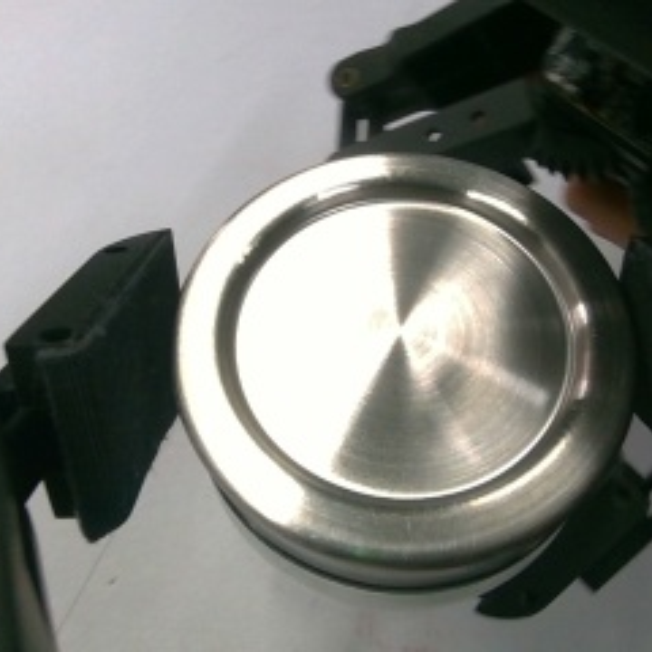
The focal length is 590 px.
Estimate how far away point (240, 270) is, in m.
0.089
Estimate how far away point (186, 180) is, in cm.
29.0
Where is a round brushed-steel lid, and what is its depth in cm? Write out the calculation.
Position in the image: (406, 354)
Edges: (177, 372), (631, 372)
Span in the image = 631 − 177 = 454 px
True span ≈ 6.5 cm
Depth = focal length × true span / span in the image = 590 × 6.5 / 454 = 8.4 cm
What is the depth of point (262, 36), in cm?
34.1
